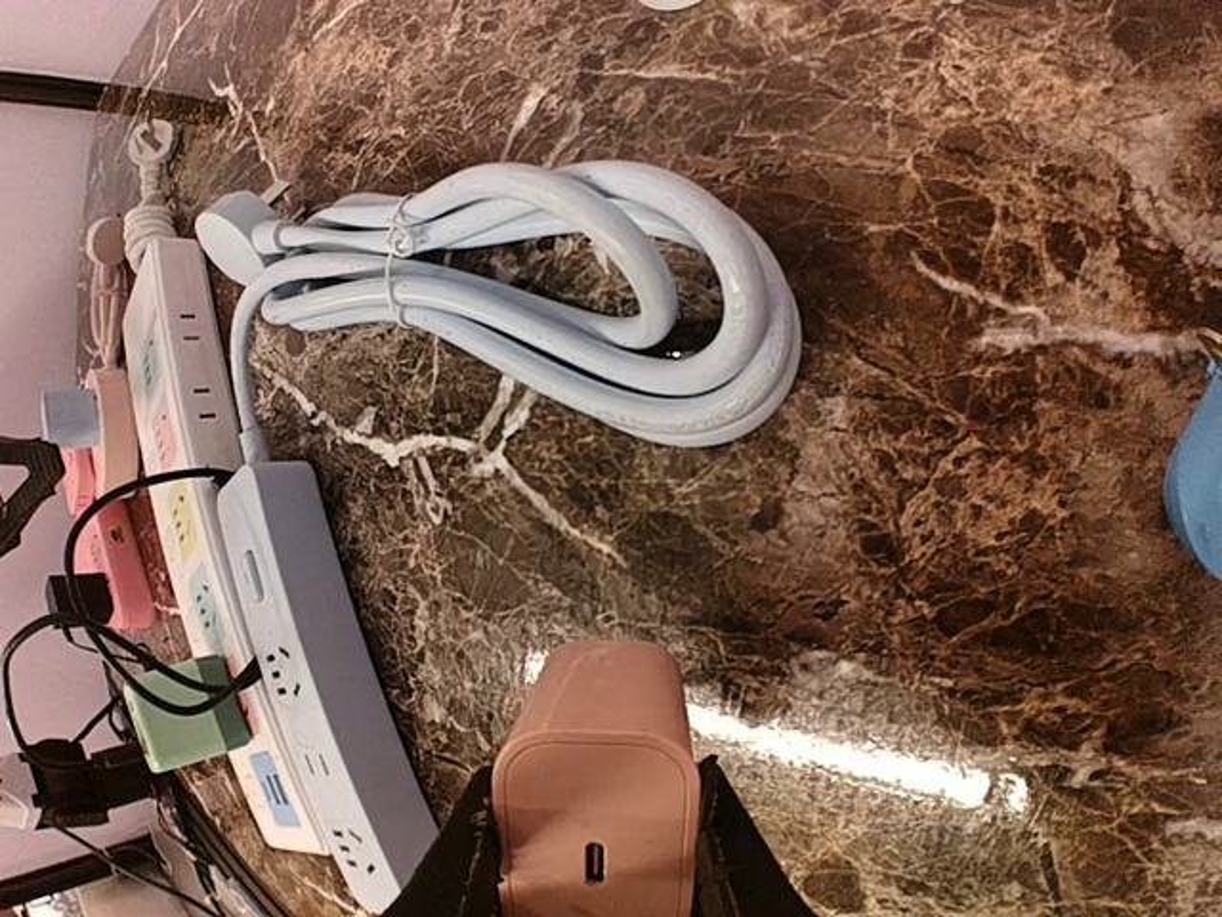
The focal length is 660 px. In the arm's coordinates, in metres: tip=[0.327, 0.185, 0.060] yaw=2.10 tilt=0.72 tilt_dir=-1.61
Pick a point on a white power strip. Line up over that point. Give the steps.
White power strip: at (176, 358)
Where the gripper would land: (596, 791)
Offset right in the image ≈ -0.251 m
Offset up in the image ≈ 0.086 m
Image right, in the arm's axes = (cos(yaw), sin(yaw)) = (cos(2.10), sin(2.10)) = (-0.505, 0.863)
Image up, in the arm's axes = (-sin(yaw), cos(yaw)) = (-0.863, -0.505)
Move = offset right * image right + offset up * image up = -0.251 * (-0.505, 0.863) + 0.086 * (-0.863, -0.505) = (0.053, -0.260) m
Target = tip + move = (0.327, 0.185) + (0.053, -0.260) = (0.380, -0.075) m
Length of the move = sqrt(0.053^2 + (-0.260)^2) = 0.265 m
Already lined up (within 0.02 m)? 0.265 >= 0.02, so no
